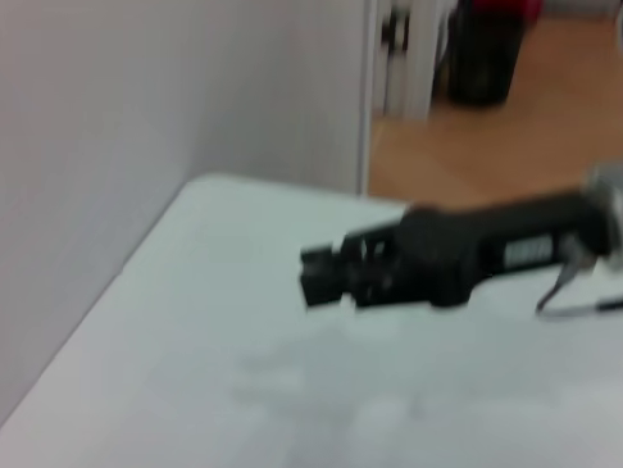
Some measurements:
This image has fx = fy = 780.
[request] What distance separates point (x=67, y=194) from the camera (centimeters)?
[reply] About 50.9 cm from the camera.
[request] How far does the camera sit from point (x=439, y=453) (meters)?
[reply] Its depth is about 0.465 m.
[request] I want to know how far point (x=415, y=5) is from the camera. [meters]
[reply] The depth is 2.104 m.
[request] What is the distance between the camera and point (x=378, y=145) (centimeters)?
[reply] 216.0 cm or so.
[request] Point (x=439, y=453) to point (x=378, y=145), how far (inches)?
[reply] roughly 68.5 in
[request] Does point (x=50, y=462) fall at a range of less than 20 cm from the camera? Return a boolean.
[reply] False
